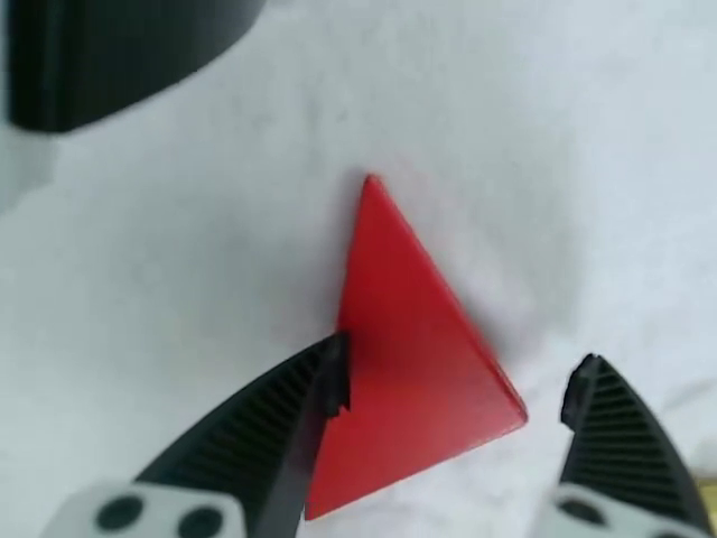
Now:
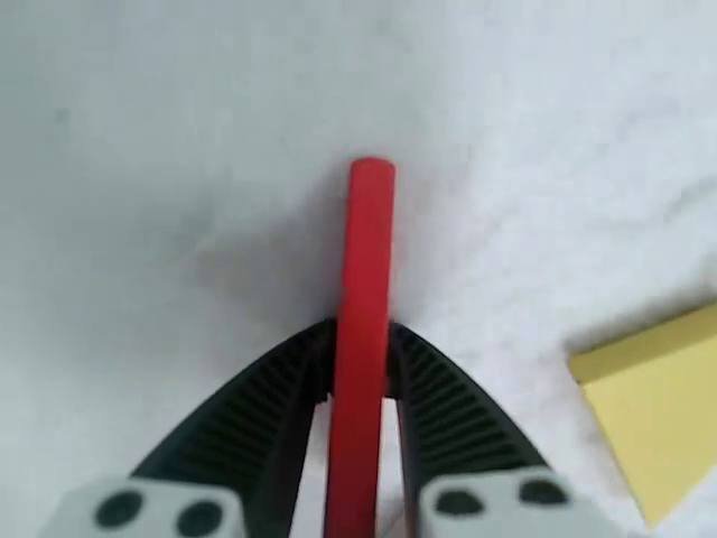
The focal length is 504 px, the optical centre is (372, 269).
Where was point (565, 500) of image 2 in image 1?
on the gripper
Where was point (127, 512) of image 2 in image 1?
on the gripper
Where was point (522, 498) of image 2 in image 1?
on the gripper
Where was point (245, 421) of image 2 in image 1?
on the gripper
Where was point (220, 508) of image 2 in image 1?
on the gripper
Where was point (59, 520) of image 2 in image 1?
on the gripper
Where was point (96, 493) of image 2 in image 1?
on the gripper
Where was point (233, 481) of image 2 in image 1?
on the gripper
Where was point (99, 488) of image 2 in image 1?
on the gripper
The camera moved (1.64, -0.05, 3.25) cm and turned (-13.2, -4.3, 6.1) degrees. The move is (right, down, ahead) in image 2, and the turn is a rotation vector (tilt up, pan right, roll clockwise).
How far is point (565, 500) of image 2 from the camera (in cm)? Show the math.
Same point in image 1: it moves with the camera, so can't triangulate
Depth ≈ 7.5 cm
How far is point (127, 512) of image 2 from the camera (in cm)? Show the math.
Same point in image 1: it moves with the camera, so can't triangulate
Depth ≈ 7.5 cm
